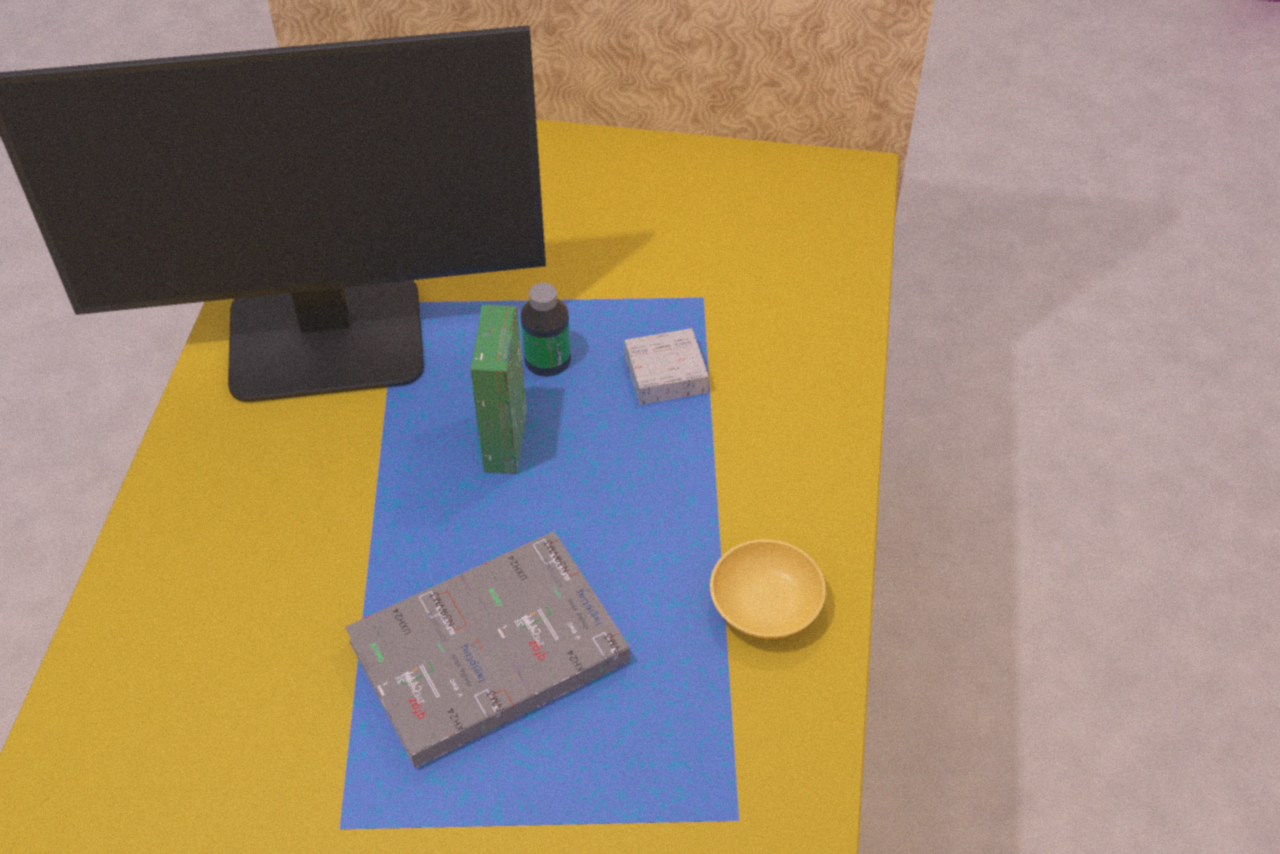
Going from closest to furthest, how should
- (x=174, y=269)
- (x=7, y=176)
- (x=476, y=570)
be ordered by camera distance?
(x=476, y=570), (x=174, y=269), (x=7, y=176)

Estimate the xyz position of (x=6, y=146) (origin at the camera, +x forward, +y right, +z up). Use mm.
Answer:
(1482, -619, 274)

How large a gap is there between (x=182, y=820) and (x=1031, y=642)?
4.360 feet

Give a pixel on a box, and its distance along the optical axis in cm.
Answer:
(499, 388), 152.6 cm

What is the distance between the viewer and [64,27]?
3.204 meters

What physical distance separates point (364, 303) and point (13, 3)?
195.0 centimetres

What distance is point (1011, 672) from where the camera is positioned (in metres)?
2.227

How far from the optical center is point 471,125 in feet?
5.066

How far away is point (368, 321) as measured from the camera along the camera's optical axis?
176.5 cm

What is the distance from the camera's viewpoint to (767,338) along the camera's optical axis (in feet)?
5.782

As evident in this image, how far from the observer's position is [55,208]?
1549 mm

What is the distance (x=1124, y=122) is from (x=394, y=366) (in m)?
1.867

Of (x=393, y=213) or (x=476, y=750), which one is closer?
(x=476, y=750)

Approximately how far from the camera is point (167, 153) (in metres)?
1.516

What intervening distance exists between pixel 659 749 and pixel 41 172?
32.85 inches

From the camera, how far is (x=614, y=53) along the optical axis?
1.909 meters

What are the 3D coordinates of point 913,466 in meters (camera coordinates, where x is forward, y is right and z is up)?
(2.467, 0.445, -0.064)

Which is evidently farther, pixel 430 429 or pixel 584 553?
pixel 430 429
